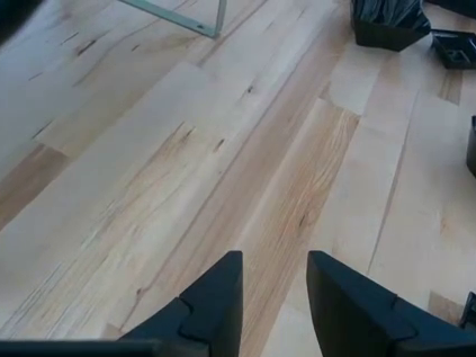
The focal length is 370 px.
<question>gripper-frame offset to the glossy black dish located at (463, 52)?
[A] right 24.3 centimeters, down 8.1 centimeters, forward 36.1 centimeters
[B] left 24.3 centimeters, up 8.1 centimeters, forward 36.1 centimeters
[C] left 24.3 centimeters, down 8.1 centimeters, forward 36.1 centimeters
[D] right 24.3 centimeters, up 8.1 centimeters, forward 36.1 centimeters</question>
<answer>[D] right 24.3 centimeters, up 8.1 centimeters, forward 36.1 centimeters</answer>
